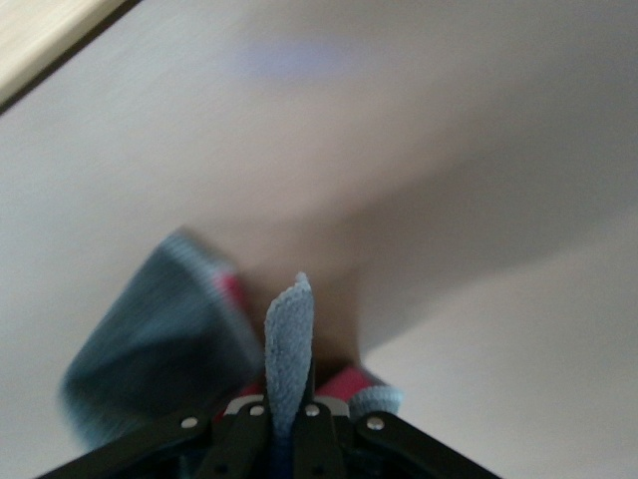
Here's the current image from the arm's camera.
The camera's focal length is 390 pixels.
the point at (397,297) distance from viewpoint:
21 centimetres
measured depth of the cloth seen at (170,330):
21 centimetres
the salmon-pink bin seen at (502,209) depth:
salmon-pink bin not found
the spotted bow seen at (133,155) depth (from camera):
no spotted bow visible
